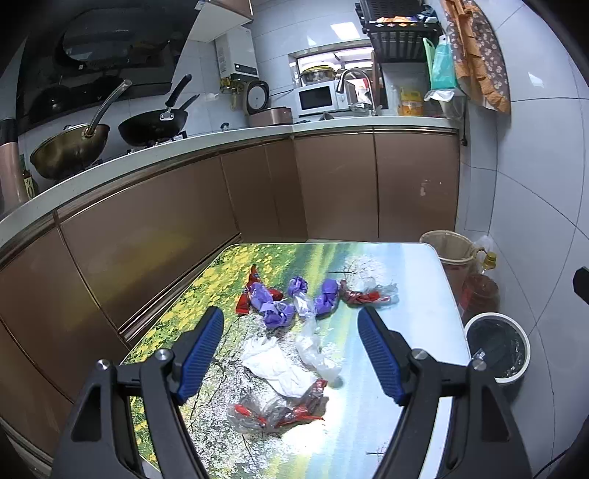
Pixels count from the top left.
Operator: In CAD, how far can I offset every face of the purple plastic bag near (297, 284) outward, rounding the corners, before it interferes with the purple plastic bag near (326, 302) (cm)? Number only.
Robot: 3.2
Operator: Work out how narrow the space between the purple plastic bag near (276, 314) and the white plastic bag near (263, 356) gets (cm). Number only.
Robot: 2.7
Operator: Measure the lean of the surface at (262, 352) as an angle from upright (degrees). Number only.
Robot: 76
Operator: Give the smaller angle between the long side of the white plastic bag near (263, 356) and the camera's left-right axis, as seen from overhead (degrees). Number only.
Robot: 41
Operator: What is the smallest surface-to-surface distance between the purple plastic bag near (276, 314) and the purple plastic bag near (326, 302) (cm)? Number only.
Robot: 3.6
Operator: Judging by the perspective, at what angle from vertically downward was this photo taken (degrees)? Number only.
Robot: 64
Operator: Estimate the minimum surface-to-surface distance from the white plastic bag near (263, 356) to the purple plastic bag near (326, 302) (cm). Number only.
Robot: 8.4
